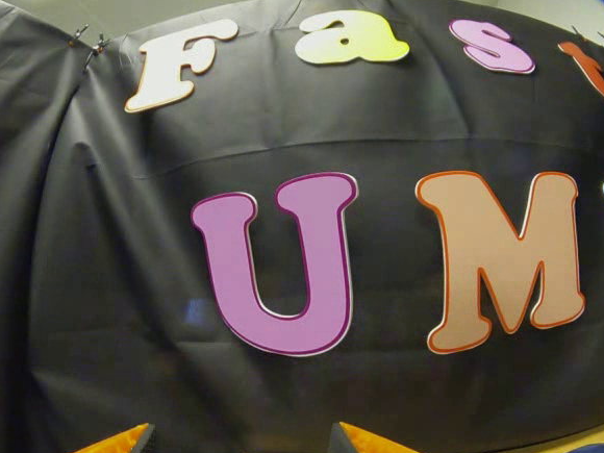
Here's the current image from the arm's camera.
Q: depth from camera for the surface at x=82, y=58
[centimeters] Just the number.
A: 70.5
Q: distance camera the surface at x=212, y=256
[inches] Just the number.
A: 22.0
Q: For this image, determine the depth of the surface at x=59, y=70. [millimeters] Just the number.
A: 620
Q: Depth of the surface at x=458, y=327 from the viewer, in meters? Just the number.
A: 0.442
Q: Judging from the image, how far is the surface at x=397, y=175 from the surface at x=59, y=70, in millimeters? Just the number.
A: 862
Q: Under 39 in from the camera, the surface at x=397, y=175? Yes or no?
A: Yes
